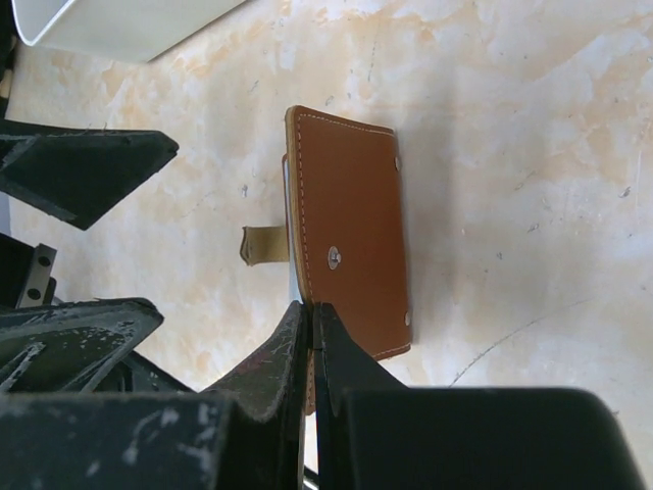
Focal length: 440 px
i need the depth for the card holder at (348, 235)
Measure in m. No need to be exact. 0.16
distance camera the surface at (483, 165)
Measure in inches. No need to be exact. 7
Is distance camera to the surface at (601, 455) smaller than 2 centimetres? no
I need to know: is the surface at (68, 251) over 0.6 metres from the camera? no
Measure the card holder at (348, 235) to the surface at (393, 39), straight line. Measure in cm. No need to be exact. 10
